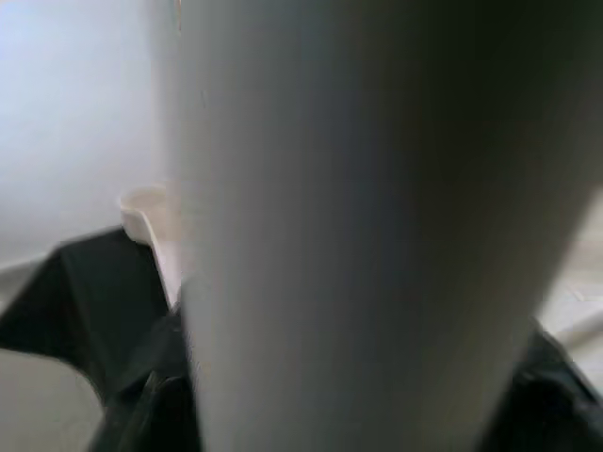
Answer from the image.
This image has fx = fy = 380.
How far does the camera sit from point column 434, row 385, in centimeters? About 6.5cm.
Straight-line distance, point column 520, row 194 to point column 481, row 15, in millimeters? Around 37mm, point to point.
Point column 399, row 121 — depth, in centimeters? Around 6.1cm.
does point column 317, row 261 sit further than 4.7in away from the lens No
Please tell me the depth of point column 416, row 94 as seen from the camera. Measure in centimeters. Approximately 6.1cm.
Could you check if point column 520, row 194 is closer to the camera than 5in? Yes
